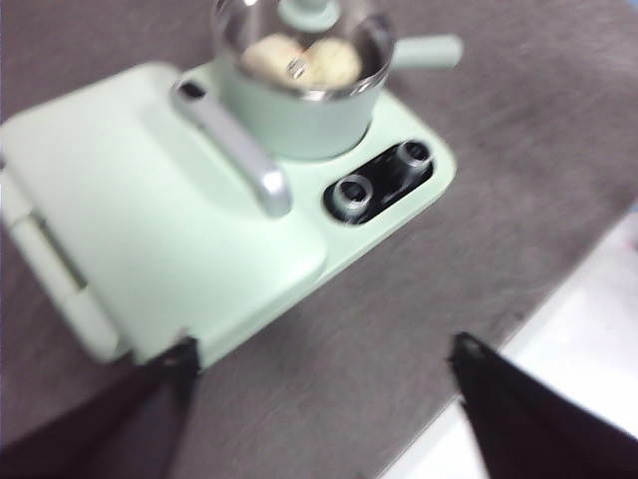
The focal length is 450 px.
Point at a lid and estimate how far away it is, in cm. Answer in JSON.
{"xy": [315, 50], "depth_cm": 38.4}
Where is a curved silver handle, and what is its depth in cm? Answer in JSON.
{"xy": [197, 105], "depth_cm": 35.7}
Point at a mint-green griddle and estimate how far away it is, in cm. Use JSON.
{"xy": [152, 243], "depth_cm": 33.4}
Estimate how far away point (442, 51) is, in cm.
44.7
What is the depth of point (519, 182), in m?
0.535
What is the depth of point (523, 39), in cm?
66.3
